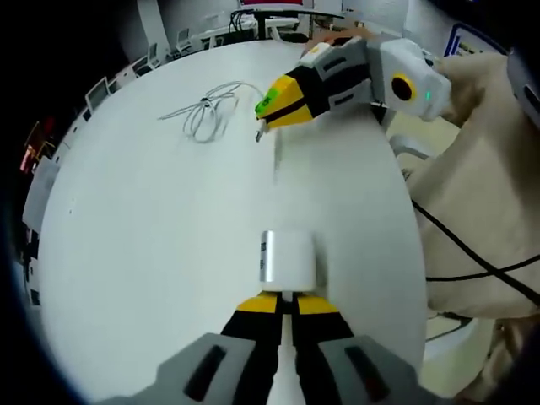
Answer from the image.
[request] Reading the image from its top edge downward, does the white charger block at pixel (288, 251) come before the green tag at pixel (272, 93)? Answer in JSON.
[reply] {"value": "no"}
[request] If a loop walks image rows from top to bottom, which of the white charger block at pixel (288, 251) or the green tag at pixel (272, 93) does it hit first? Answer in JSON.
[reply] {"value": "the green tag"}
